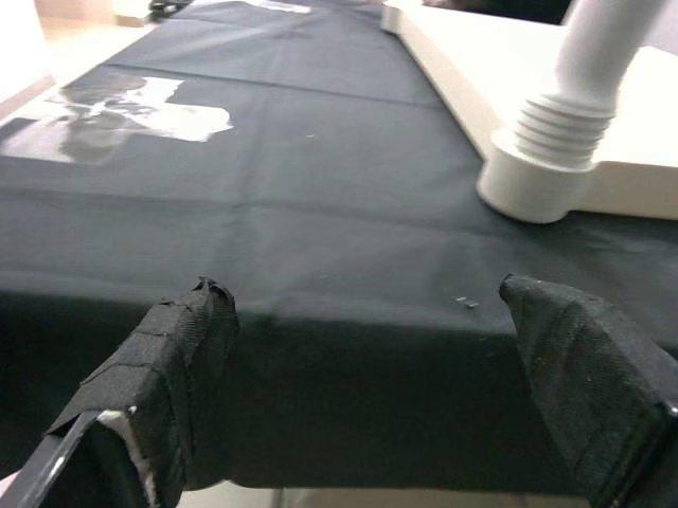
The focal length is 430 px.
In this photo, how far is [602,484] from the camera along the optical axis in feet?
0.226

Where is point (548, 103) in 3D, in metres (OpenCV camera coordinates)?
(0.100, -0.076, 0.214)

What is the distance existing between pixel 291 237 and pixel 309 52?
323 millimetres

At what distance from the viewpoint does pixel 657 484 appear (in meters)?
0.062

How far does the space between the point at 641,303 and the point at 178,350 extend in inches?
8.05

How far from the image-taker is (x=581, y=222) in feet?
0.803

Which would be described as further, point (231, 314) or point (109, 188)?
point (109, 188)

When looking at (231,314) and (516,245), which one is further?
(516,245)

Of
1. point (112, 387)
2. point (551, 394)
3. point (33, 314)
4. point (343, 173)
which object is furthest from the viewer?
point (343, 173)

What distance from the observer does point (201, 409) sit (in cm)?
8.3

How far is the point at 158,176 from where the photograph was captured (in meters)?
0.227

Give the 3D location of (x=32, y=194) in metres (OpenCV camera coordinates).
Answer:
(-0.147, -0.030, 0.201)

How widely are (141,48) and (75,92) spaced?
5.05 inches

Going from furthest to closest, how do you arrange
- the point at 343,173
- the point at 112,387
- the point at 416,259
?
the point at 343,173 > the point at 416,259 > the point at 112,387

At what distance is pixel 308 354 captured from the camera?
164 mm

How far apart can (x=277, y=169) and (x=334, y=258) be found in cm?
8.4

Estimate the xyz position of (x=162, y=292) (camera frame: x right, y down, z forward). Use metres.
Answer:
(-0.070, 0.014, 0.164)

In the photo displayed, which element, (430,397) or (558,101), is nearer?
(430,397)

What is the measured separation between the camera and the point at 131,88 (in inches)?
12.52

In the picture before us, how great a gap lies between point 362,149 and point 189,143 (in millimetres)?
108

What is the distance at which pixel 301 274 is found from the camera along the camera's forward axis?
18.2 centimetres

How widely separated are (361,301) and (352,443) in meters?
0.066

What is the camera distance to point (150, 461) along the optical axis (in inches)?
2.55
